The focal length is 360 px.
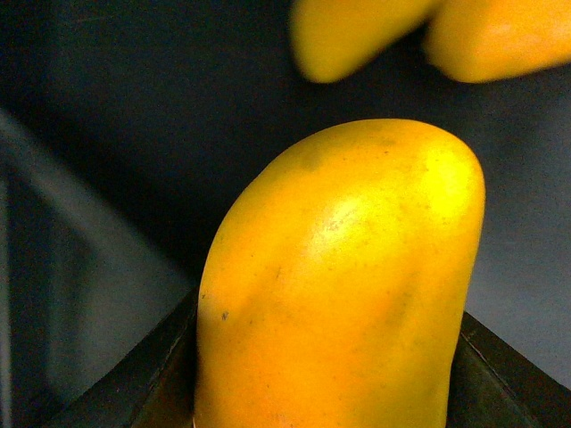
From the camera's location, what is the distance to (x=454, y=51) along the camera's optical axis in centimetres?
15.3

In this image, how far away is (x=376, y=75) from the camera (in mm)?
200

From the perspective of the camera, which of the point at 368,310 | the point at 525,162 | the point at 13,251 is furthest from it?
the point at 13,251

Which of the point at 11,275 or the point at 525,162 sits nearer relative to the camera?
the point at 525,162

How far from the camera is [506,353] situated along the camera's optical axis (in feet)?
0.236

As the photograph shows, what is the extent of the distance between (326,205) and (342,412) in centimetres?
3.8

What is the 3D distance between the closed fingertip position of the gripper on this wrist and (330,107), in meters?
0.150

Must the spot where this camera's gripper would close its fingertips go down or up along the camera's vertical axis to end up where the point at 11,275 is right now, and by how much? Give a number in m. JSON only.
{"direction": "down", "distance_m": 0.055}

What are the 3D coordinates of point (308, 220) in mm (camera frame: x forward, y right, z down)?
(68, 4, 0)

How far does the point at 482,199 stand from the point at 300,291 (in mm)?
43

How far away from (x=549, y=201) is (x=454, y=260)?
0.450 ft

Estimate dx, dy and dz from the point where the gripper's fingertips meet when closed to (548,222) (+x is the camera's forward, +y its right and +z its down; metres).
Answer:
(0.069, 0.118, -0.020)

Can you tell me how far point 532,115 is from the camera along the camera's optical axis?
16.8cm

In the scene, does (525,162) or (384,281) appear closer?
(384,281)

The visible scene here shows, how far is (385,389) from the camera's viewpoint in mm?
65

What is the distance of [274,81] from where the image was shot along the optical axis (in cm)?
23.9

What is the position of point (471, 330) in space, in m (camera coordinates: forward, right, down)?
(0.078, 0.041, 0.025)

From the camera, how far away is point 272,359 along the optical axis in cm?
6.6

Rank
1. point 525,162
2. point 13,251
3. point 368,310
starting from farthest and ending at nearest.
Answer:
point 13,251 → point 525,162 → point 368,310

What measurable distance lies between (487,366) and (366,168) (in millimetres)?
46

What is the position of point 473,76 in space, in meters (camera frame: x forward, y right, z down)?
(0.155, 0.083, -0.063)

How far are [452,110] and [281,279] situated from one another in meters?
0.161

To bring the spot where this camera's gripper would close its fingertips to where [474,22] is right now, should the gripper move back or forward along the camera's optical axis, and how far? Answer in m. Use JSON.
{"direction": "forward", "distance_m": 0.040}

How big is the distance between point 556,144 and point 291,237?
0.163m

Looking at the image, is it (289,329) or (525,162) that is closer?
(289,329)

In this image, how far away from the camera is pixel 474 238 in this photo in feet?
0.237

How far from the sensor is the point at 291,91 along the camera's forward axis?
23.2cm
